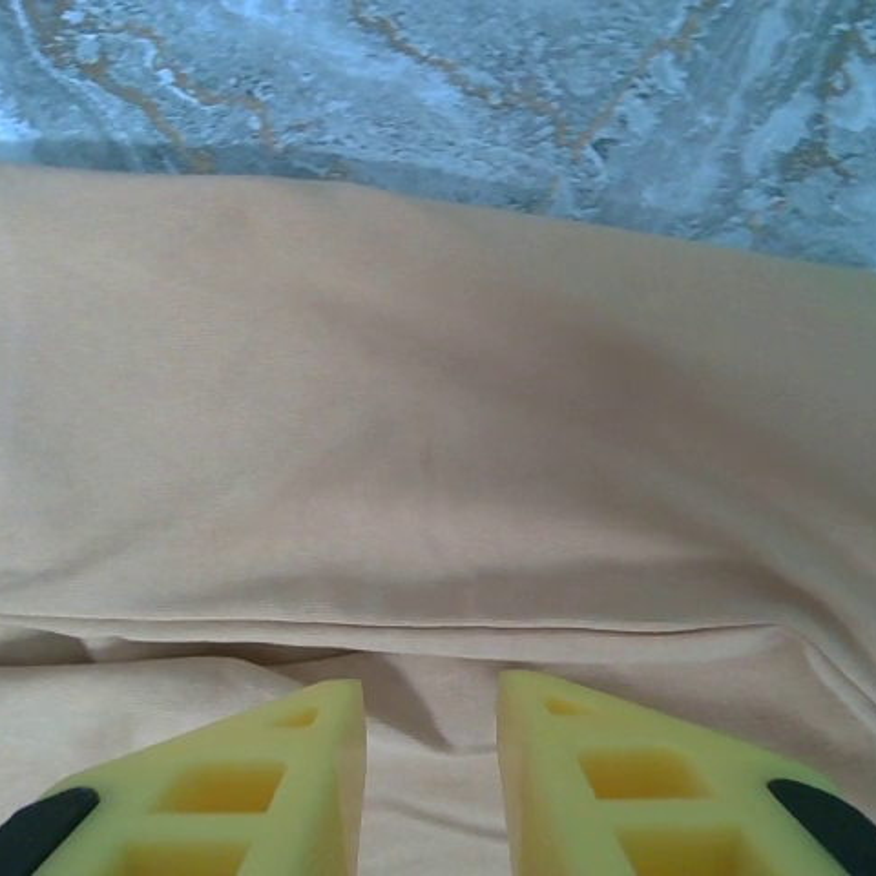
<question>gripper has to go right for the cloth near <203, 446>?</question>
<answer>nope</answer>
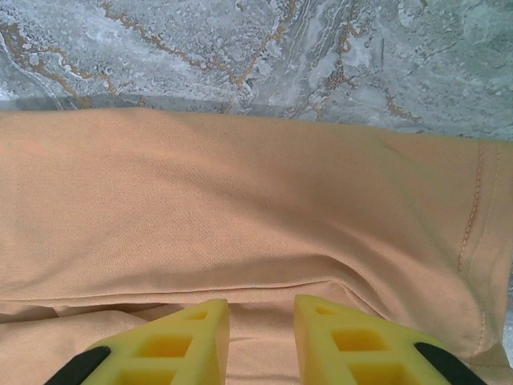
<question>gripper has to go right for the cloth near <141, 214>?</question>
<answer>nope</answer>
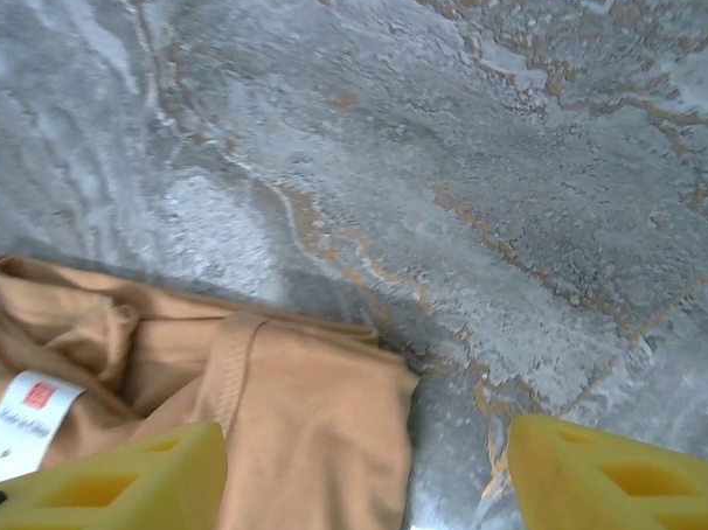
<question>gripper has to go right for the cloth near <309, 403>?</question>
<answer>nope</answer>
